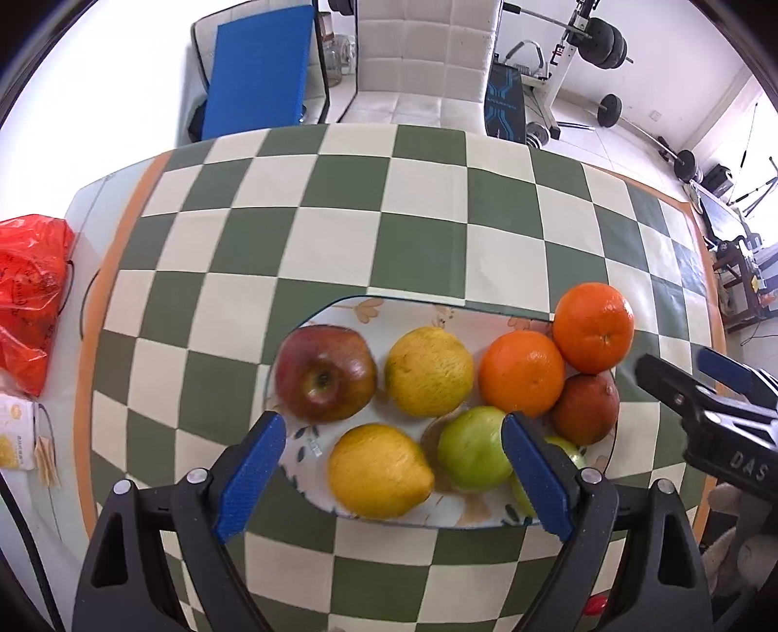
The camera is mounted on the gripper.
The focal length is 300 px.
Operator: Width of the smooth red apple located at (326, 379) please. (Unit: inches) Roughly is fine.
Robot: 2 in.
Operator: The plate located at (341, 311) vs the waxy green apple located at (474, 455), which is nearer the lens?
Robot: The waxy green apple.
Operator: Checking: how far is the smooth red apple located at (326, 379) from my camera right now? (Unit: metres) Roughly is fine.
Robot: 0.16 m.
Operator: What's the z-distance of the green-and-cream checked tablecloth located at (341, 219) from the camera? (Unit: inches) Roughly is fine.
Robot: 10 in.
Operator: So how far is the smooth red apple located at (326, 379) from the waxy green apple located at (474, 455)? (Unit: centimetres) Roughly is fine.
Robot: 9 cm.
